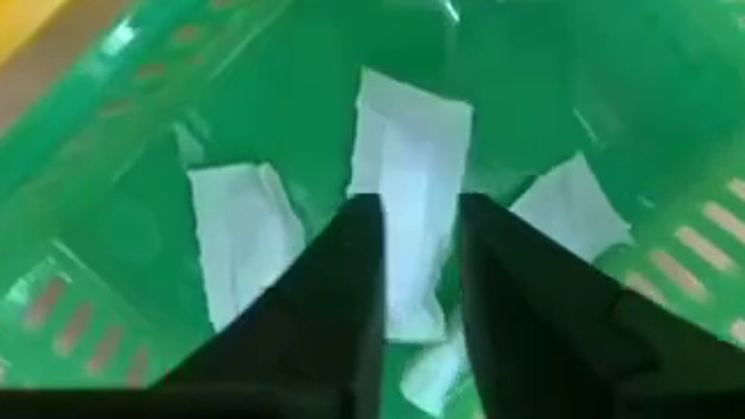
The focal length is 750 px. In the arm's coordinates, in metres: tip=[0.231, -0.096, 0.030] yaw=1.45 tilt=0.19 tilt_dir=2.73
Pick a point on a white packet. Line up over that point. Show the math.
White packet: pixel (408, 192)
Going straight down, the gripper lands at: (408, 167)
Offset right in the picture ≈ 0.001 m
Offset up in the picture ≈ -0.005 m
Picture right, in the arm's axes = (cos(yaw), sin(yaw)) = (cos(1.45), sin(1.45)) = (0.121, 0.993)
Picture up, in the arm's axes = (-sin(yaw), cos(yaw)) = (-0.993, 0.121)
Move = offset right · picture right + offset up · picture up = 0.001 · (0.121, 0.993) + (-0.005) · (-0.993, 0.121) = (0.005, 0.000) m
Target = tip + move = (0.231, -0.096) + (0.005, 0.000) = (0.236, -0.096) m
Length of the move = √(0.005² + 0.000²) = 0.005 m
Lined up to begin with (within 0.02 m)? 0.005 < 0.02, so yes
